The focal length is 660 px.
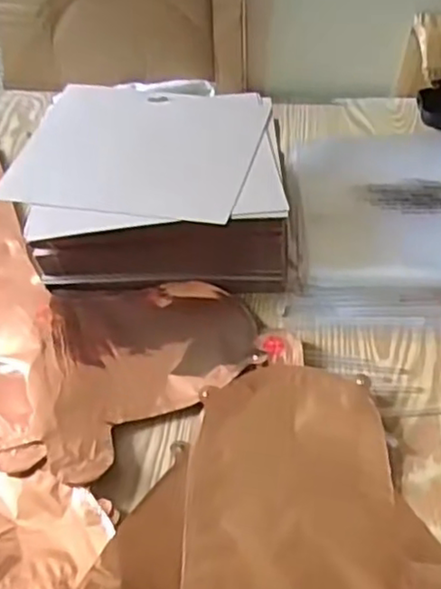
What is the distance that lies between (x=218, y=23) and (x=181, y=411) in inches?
17.50

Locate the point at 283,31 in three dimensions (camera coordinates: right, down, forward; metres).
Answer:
(0.067, -0.281, 0.713)

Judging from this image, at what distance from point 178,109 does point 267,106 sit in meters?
0.081

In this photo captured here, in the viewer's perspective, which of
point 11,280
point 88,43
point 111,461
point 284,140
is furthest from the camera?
point 88,43

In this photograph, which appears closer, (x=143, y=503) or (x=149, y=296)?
(x=143, y=503)

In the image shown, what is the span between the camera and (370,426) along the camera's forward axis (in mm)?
430

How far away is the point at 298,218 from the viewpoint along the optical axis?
0.581 metres

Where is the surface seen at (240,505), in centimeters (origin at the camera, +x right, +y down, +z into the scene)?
(1.3, 13.0, 40.7)

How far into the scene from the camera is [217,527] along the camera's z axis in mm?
398

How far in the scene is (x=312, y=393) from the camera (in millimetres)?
454

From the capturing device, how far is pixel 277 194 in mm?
509

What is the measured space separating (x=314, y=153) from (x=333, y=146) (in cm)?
2.6

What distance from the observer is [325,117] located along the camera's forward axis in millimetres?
722

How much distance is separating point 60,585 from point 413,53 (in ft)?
2.047

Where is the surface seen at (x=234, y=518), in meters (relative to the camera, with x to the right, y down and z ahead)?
(0.009, 0.137, 0.401)

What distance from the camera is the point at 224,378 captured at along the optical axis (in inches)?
18.36

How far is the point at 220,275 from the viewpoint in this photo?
53.6cm

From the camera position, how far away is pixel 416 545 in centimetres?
38.1

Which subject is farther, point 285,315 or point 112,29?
point 112,29

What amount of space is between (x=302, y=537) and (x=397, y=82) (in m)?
0.535

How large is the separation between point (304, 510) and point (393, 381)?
4.74 inches

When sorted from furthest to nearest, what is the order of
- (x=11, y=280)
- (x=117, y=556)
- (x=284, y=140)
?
(x=284, y=140) > (x=11, y=280) > (x=117, y=556)

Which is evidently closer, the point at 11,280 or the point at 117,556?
the point at 117,556
